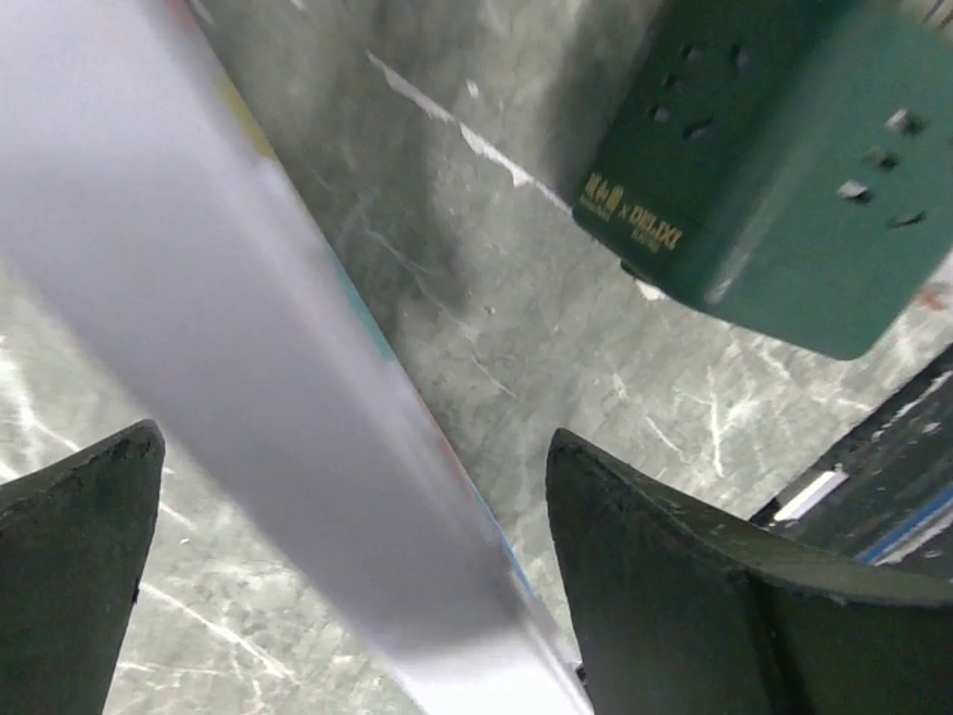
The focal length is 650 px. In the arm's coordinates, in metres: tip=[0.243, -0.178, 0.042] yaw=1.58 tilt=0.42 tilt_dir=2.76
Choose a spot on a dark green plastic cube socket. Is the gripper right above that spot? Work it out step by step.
Dark green plastic cube socket: pixel (806, 164)
Spot straight below the gripper: (354, 436)
Gap right in the image ≈ 0.077 m
Gap up in the image ≈ 0.064 m
Image right, in the arm's axes = (cos(yaw), sin(yaw)) = (cos(1.58), sin(1.58)) = (-0.009, 1.000)
Image up, in the arm's axes = (-sin(yaw), cos(yaw)) = (-1.000, -0.009)
Move = gap right · image right + gap up · image up = 0.077 · (-0.009, 1.000) + 0.064 · (-1.000, -0.009) = (-0.065, 0.076) m
Goal = tip + move = (0.243, -0.178) + (-0.065, 0.076) = (0.178, -0.102) m
Distance to move = √((-0.065)² + 0.076²) = 0.100 m
Lined up (within 0.02 m)? 0.100 ≥ 0.02, so no
